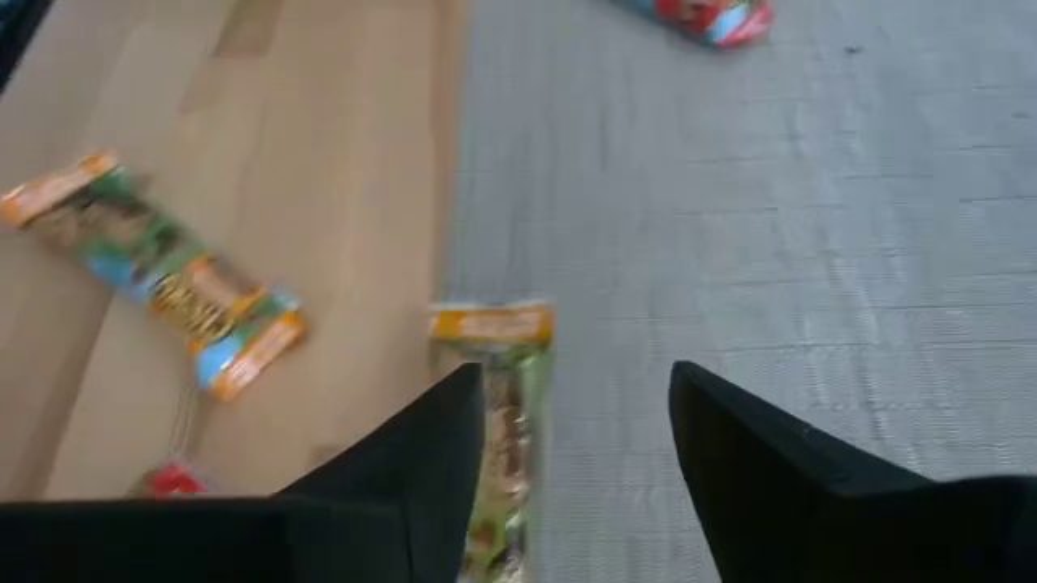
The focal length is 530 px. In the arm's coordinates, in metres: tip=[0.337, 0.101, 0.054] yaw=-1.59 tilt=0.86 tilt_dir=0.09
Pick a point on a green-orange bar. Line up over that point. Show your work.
Green-orange bar: pixel (506, 425)
Where the gripper would land: (586, 452)
Offset right in the image ≈ -0.023 m
Offset up in the image ≈ 0.006 m
Image right, in the arm's axes = (cos(yaw), sin(yaw)) = (cos(-1.59), sin(-1.59)) = (-0.019, -1.000)
Image up, in the arm's axes = (-sin(yaw), cos(yaw)) = (1.000, -0.019)
Move = offset right × image right + offset up × image up = -0.023 × (-0.019, -1.000) + 0.006 × (1.000, -0.019) = (0.006, 0.023) m
New position = tip + move = (0.337, 0.101) + (0.006, 0.023) = (0.343, 0.124) m
Length of the move = √(0.006² + 0.023²) = 0.024 m
Lined up already (within 0.02 m)? 0.024 ≥ 0.02, so no
